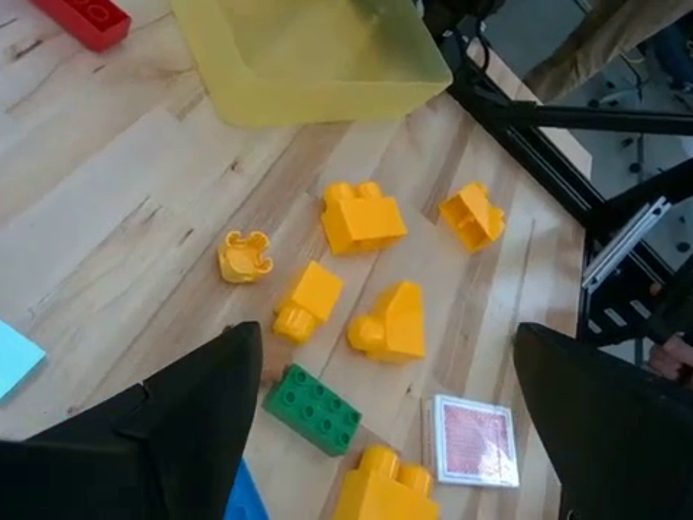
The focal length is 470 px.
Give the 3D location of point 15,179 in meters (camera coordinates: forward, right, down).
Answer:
(0.288, -0.204, -0.049)

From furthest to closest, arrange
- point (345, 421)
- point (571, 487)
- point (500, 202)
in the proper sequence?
point (500, 202)
point (345, 421)
point (571, 487)

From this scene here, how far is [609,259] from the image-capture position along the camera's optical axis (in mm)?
610

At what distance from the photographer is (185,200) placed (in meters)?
0.35

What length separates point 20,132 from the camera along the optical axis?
0.30m

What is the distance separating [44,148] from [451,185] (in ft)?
1.29

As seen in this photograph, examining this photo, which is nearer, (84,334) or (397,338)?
(84,334)

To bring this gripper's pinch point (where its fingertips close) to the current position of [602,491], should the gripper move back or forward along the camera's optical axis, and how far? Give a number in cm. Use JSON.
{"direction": "back", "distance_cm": 3.4}

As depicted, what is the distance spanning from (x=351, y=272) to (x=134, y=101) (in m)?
0.21

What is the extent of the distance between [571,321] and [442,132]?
0.914ft

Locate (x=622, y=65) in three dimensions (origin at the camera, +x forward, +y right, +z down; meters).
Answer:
(3.576, 2.142, -1.504)

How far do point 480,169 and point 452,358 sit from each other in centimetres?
26.4

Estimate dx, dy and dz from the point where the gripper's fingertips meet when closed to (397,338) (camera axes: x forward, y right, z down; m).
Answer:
(0.256, 0.029, 0.041)

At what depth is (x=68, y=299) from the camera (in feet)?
0.91

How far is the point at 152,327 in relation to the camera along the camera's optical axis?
0.30 metres

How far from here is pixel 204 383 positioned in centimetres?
7.4

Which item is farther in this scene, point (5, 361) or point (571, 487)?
point (5, 361)

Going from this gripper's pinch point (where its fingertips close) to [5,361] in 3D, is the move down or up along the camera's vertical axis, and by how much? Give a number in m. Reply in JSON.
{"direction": "down", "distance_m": 0.032}

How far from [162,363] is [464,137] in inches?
17.85

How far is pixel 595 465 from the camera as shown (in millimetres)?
77

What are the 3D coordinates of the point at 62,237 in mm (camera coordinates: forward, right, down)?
(290, -176, -14)

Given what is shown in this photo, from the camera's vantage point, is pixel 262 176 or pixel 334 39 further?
pixel 334 39

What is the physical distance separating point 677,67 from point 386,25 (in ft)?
11.79

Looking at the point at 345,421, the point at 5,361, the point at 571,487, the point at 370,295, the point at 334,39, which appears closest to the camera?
the point at 571,487

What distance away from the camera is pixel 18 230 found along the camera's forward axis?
0.28 metres

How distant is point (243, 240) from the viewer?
0.34 metres

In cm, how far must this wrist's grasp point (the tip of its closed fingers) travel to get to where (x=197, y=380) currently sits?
5.0
